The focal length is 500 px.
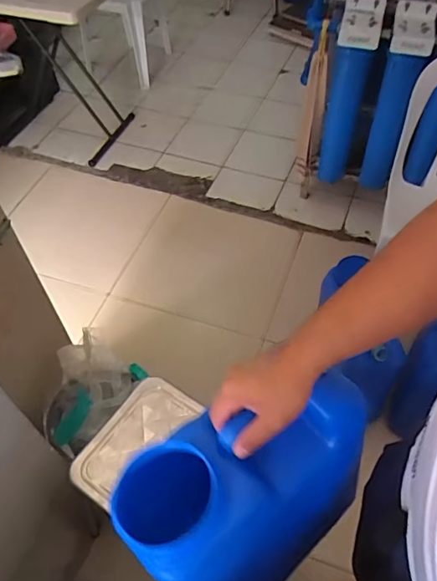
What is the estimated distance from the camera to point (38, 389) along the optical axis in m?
1.293

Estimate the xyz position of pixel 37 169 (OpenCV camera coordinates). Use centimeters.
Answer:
(-86.2, -57.8, 238.6)

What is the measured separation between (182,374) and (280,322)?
1.464 feet

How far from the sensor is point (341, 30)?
1410 millimetres

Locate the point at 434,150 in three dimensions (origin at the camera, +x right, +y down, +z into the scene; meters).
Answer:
(0.671, -0.436, 1.516)

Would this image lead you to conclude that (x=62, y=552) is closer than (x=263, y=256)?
Yes

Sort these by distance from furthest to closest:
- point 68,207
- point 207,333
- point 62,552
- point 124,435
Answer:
1. point 68,207
2. point 207,333
3. point 62,552
4. point 124,435

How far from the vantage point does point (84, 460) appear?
104.4cm

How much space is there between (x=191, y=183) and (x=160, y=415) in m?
1.405

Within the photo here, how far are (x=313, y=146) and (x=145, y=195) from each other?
0.772 meters

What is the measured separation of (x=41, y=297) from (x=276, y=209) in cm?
117.7

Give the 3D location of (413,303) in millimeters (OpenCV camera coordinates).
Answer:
(189, 12, 478)

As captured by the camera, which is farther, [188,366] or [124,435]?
[188,366]

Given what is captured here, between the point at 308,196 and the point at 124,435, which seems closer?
the point at 124,435

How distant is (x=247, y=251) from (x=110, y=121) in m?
1.037

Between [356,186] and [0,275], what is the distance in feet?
4.989

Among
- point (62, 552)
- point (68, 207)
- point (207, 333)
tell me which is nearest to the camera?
point (62, 552)

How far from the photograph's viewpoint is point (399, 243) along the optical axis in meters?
0.479

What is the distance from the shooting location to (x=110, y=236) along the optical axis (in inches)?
81.89

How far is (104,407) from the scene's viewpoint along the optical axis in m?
1.216

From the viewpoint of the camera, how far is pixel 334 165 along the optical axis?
1904 millimetres

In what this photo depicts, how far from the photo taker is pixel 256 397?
53.9 centimetres

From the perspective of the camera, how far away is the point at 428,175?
5.126 feet
